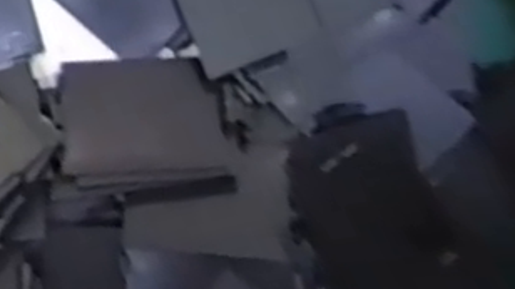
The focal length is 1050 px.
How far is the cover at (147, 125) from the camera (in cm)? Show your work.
Opposite edges: (63, 153), (236, 153)
True span ≈ 6.5 cm
Span in the image = 236 - 63 = 173 px
Depth = focal length * true span / span in the image = 1050 * 6.5 / 173 = 39.5 cm
